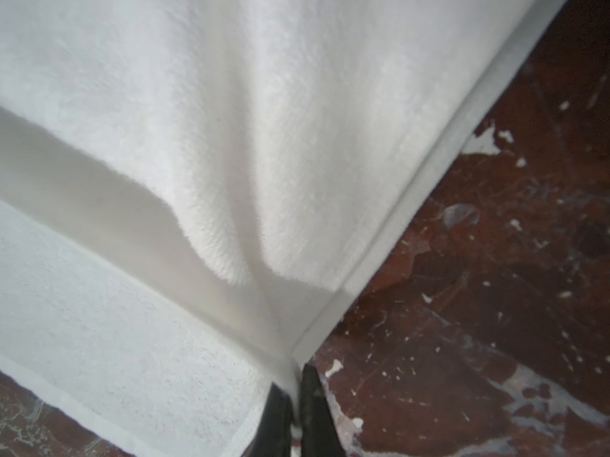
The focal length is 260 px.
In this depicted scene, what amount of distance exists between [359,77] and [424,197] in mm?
44

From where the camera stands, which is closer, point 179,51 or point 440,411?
point 179,51

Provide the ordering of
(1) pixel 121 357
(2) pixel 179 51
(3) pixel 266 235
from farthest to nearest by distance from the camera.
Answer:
(1) pixel 121 357 > (3) pixel 266 235 > (2) pixel 179 51

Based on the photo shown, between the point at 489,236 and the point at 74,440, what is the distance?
0.248 metres

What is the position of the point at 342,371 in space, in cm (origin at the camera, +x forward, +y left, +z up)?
(11.5, -1.6, -6.0)

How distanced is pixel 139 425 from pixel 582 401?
20.1cm

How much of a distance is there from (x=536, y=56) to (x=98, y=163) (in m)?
0.147

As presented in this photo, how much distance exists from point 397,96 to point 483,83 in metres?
0.026

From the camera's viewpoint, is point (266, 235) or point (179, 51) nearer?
point (179, 51)

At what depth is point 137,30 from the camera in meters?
0.077

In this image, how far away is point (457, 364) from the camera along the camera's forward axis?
10.8cm

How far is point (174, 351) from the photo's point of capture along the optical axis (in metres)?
0.115

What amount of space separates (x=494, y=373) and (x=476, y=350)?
12 mm

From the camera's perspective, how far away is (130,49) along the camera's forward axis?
0.258 ft

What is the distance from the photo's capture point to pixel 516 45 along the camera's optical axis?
0.080 m

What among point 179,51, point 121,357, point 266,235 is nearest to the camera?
point 179,51

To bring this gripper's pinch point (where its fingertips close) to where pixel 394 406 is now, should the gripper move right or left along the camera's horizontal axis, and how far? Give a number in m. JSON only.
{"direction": "right", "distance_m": 0.045}

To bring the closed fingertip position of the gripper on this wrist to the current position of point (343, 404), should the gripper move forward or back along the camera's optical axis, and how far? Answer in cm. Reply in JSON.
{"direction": "forward", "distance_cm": 2.6}

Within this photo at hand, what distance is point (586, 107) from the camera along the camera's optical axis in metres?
0.083

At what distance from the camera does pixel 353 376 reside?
0.115m

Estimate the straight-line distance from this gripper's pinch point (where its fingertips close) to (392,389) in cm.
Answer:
5.1

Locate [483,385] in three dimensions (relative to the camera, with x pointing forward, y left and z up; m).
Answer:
(0.109, -0.073, -0.060)

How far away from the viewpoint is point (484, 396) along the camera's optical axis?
110 mm

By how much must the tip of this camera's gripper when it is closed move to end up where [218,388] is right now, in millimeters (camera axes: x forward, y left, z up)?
(24, 35, -19)

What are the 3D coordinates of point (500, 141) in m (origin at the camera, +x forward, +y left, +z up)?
(0.087, -0.063, 0.026)

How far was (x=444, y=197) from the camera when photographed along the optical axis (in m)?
0.093

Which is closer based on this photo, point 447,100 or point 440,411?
point 447,100
